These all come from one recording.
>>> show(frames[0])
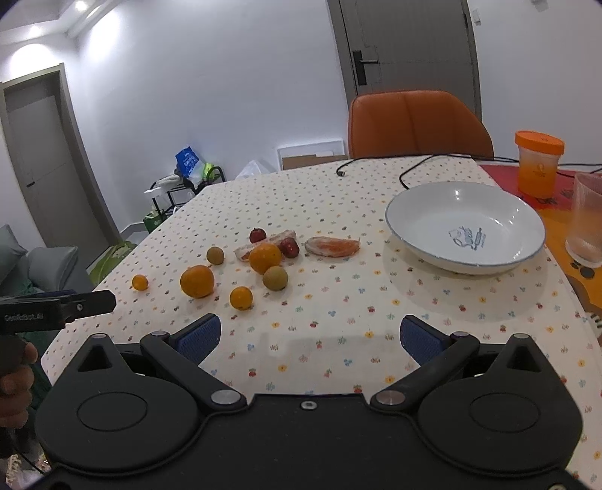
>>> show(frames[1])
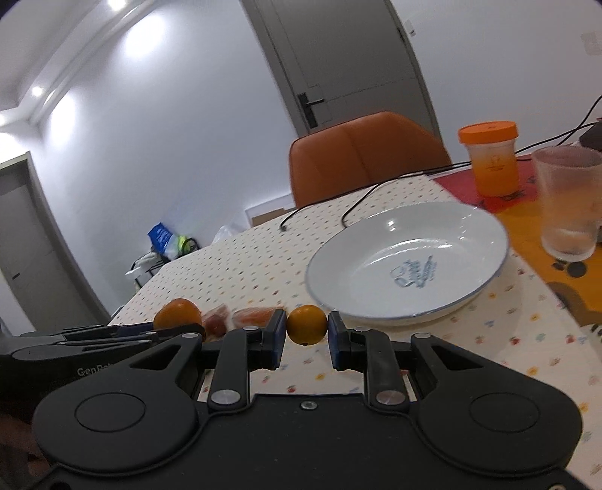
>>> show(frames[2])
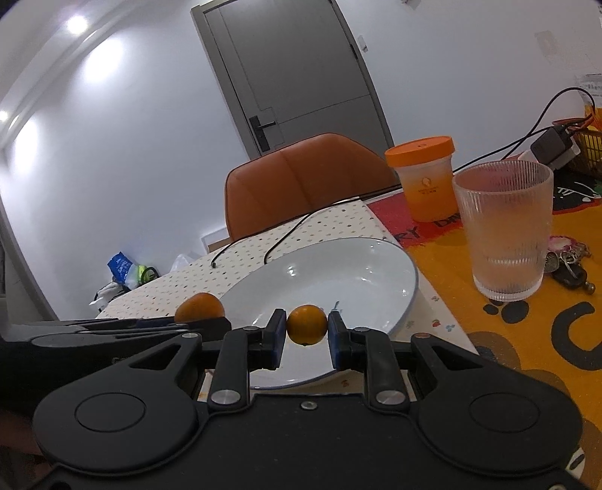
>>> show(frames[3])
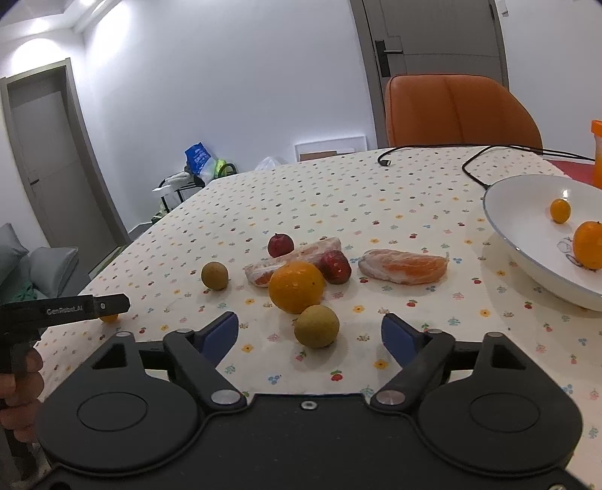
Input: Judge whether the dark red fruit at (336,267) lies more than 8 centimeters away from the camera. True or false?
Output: true
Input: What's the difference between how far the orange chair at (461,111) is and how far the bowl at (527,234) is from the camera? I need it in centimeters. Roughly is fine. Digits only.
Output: 38
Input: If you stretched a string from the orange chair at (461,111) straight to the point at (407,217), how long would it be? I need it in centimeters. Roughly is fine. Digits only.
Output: 52
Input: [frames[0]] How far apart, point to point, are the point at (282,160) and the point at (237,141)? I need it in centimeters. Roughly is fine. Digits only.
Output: 36
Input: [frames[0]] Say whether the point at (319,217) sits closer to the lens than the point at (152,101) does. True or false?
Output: true
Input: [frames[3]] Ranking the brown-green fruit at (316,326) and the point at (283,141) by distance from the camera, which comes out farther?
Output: point at (283,141)
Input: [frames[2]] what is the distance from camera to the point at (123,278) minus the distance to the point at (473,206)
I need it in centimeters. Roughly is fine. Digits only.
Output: 148
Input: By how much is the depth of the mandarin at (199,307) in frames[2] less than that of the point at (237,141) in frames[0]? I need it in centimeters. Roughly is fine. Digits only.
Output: 165
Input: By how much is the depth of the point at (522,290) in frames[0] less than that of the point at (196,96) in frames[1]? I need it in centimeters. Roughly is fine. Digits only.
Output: 133
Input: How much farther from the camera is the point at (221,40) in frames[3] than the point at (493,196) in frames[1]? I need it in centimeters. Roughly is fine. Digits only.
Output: 102
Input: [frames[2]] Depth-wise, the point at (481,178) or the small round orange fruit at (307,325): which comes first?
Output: small round orange fruit at (307,325)
